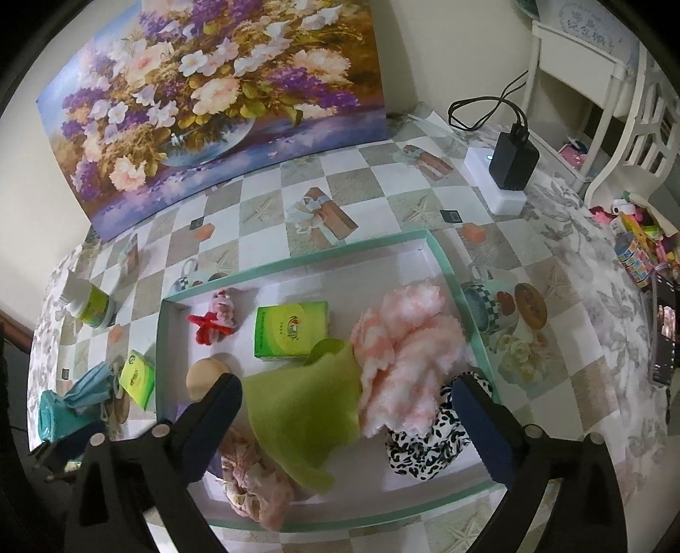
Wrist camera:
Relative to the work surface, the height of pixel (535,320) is 0 inches.
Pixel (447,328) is 2 inches above the work surface.
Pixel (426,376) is 2 inches above the work surface.
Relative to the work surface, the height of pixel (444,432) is 2 inches.
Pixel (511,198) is 1 inch above the work surface.
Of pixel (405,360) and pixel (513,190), pixel (405,360) is higher.
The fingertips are 4 inches off the work surface.
